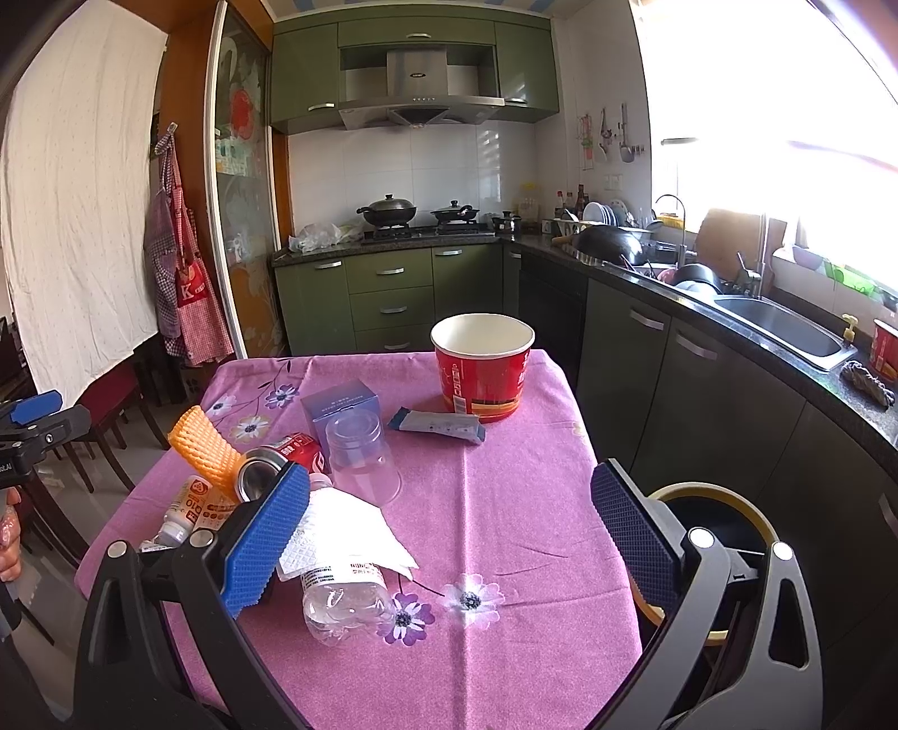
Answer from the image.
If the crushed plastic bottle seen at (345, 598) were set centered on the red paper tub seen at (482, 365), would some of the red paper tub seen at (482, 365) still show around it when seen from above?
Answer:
yes
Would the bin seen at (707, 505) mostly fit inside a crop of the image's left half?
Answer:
no
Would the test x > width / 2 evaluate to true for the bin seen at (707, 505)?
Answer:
yes
